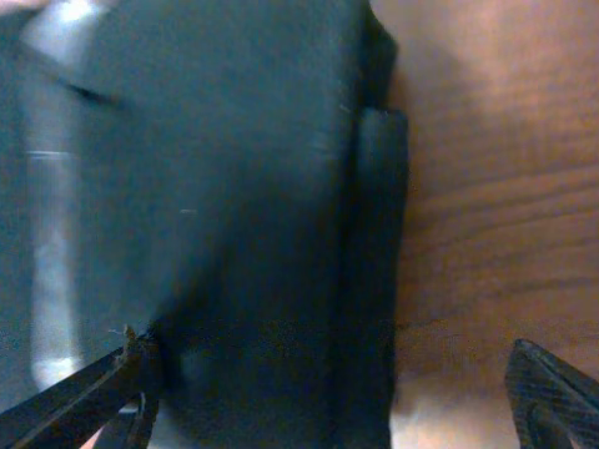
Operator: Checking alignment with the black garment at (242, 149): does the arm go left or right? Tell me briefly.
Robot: My answer: left.
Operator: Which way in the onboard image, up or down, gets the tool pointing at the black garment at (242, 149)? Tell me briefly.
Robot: Should be up.
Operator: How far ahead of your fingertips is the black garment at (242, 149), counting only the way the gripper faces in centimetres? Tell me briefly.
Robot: 4.3 cm forward.
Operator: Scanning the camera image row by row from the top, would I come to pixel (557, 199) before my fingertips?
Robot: Yes.
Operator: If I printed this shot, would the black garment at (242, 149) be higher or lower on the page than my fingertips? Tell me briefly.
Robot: In the shot, the black garment at (242, 149) appears higher than the fingertips.
